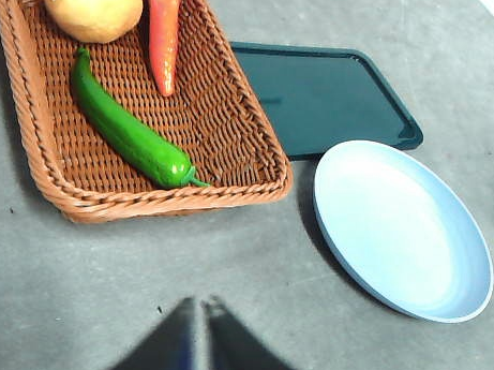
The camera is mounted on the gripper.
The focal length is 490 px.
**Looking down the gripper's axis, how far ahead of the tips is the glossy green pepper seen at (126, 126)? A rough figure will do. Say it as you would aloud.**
twenty-six centimetres

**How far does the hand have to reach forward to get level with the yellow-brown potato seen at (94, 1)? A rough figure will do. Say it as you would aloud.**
thirty-two centimetres

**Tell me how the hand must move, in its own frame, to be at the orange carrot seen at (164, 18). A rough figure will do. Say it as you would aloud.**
left by three centimetres, up by eight centimetres and forward by thirty-five centimetres

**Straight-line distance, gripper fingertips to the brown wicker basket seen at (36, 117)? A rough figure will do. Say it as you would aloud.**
twenty-three centimetres

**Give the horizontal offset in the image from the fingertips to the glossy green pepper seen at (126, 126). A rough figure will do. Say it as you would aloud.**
left by six centimetres

